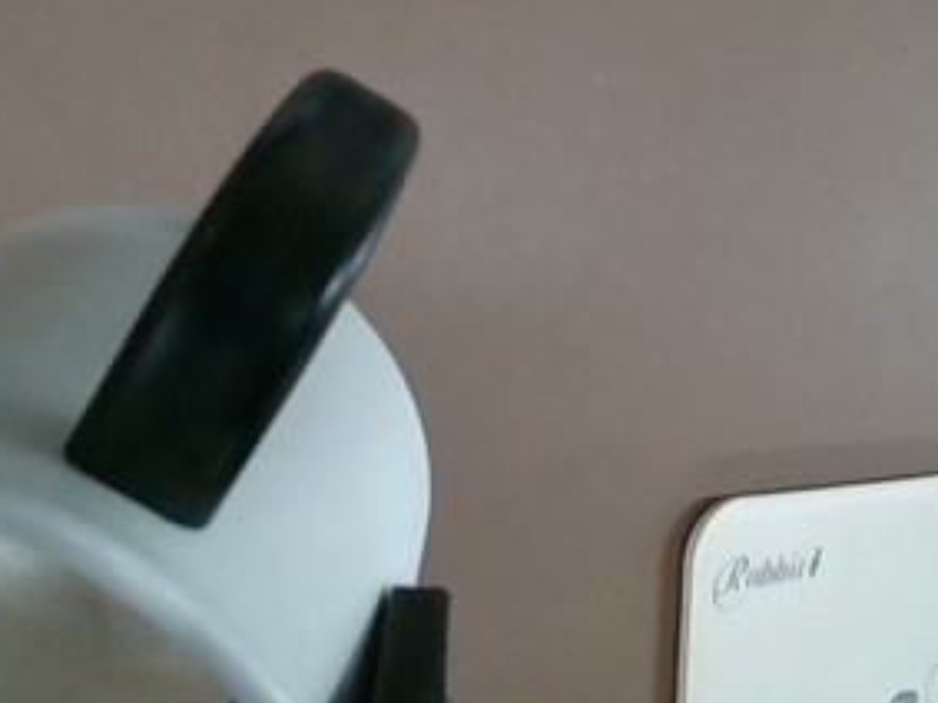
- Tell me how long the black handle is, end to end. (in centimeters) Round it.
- Approx. 4cm.
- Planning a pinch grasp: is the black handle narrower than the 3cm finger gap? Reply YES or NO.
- YES.
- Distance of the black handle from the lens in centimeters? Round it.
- Approx. 12cm.
